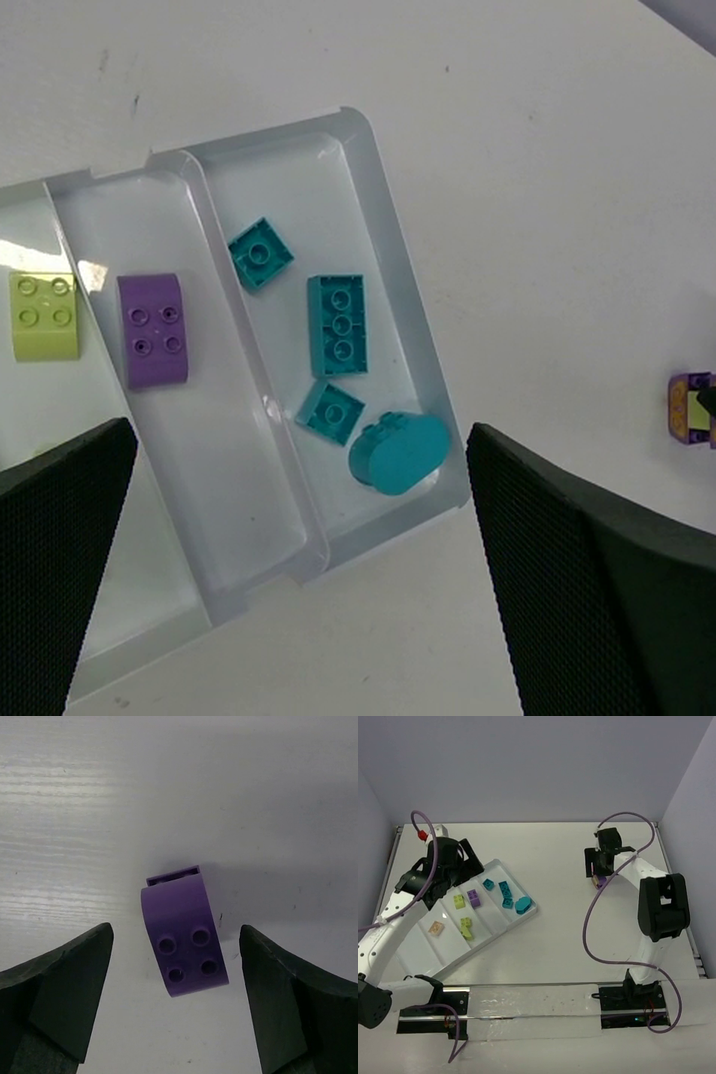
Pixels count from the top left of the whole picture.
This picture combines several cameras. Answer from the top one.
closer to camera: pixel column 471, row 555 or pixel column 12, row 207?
pixel column 12, row 207

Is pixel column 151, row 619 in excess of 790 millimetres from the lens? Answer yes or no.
no

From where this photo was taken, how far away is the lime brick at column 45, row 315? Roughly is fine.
298 millimetres

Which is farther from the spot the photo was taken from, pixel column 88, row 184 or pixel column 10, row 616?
pixel column 88, row 184

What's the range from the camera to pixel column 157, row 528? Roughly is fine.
345 millimetres

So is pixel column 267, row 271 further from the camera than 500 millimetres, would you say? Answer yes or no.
no

